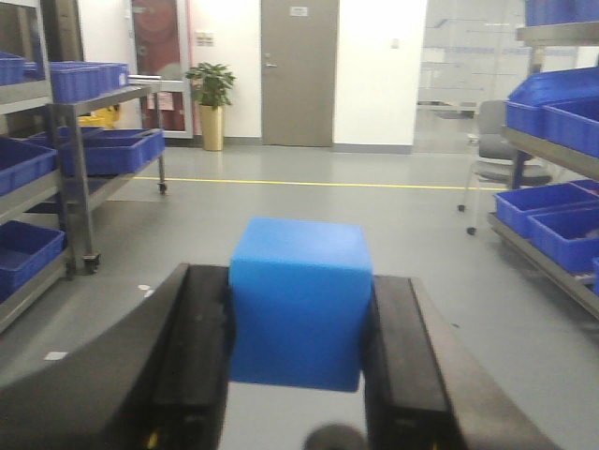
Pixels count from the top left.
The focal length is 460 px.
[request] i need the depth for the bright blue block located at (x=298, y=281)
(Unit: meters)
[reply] ~0.10 m
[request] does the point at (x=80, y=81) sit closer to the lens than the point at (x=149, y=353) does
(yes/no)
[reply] no
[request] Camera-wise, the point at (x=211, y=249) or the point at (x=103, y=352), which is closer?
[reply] the point at (x=103, y=352)
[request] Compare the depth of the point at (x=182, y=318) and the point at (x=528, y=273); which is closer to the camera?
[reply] the point at (x=182, y=318)
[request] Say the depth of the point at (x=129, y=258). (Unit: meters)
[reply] ~2.60 m
